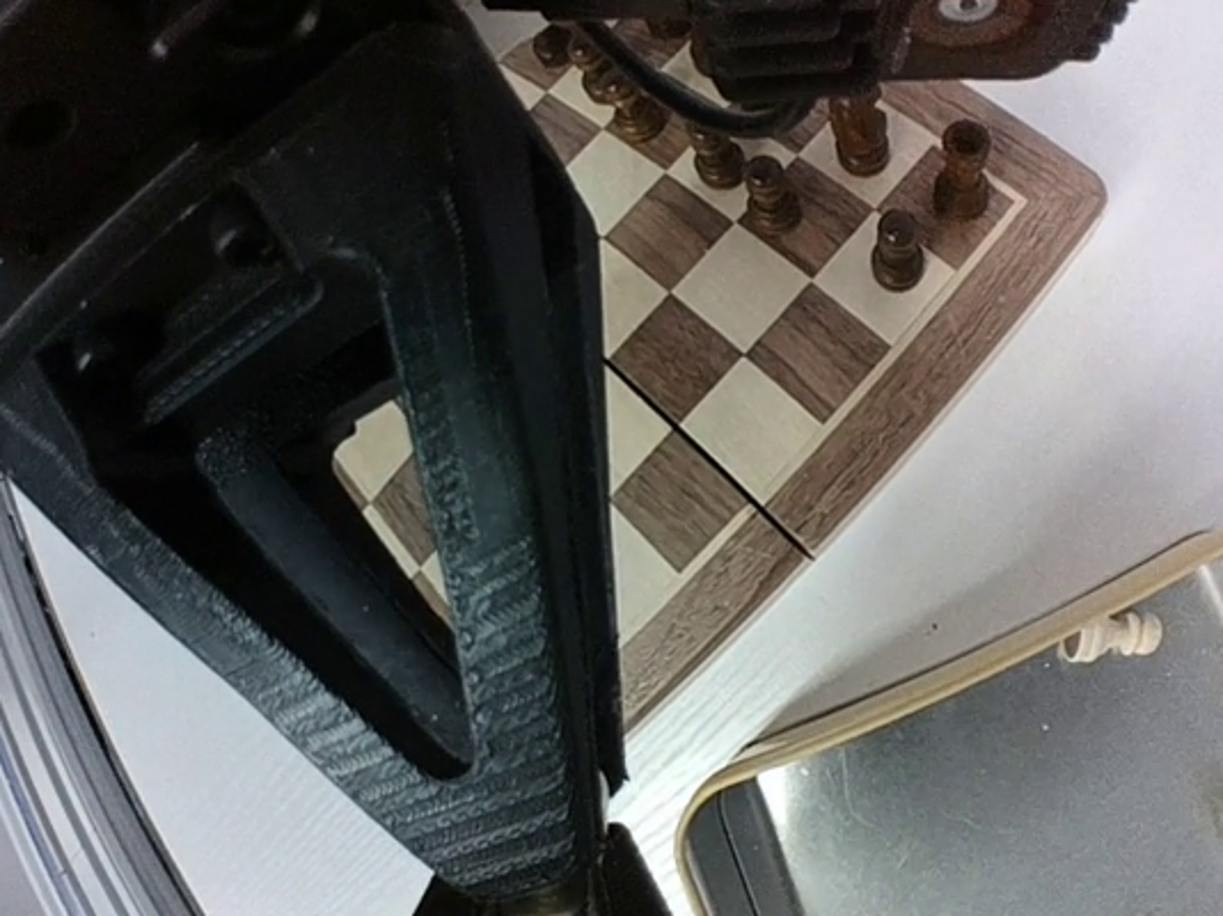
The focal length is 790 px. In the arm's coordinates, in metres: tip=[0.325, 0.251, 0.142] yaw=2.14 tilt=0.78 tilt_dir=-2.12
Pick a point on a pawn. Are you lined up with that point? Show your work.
Pawn: pixel (772, 214)
Where the gripper would land, going straight down: (543, 858)
Offset right in the image ≈ 0.027 m
Offset up in the image ≈ 0.144 m
Image right, in the arm's axes = (cos(yaw), sin(yaw)) = (cos(2.14), sin(2.14)) = (-0.539, 0.842)
Image up, in the arm's axes = (-sin(yaw), cos(yaw)) = (-0.842, -0.539)
Move = offset right × image right + offset up × image up = 0.027 × (-0.539, 0.842) + 0.144 × (-0.842, -0.539) = (-0.136, -0.055) m
Goal = tip + move = (0.325, 0.251) + (-0.136, -0.055) = (0.189, 0.196) m
Distance to move = √((-0.136)² + (-0.055)²) = 0.147 m
Lined up (within 0.02 m)? 0.147 ≥ 0.02, so no
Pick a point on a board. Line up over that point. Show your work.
Board: pixel (777, 381)
Where the gripper would land, going straight down: (543, 858)
Offset right in the image ≈ 0.021 m
Offset up in the image ≈ 0.097 m
Image right, in the arm's axes = (cos(yaw), sin(yaw)) = (cos(2.14), sin(2.14)) = (-0.539, 0.842)
Image up, in the arm's axes = (-sin(yaw), cos(yaw)) = (-0.842, -0.539)
Move = offset right × image right + offset up × image up = 0.021 × (-0.539, 0.842) + 0.097 × (-0.842, -0.539) = (-0.093, -0.035) m
Goal = tip + move = (0.325, 0.251) + (-0.093, -0.035) = (0.232, 0.216) m
Distance to move = √((-0.093)² + (-0.035)²) = 0.099 m
Already lined up (within 0.02 m)? 0.099 ≥ 0.02, so no
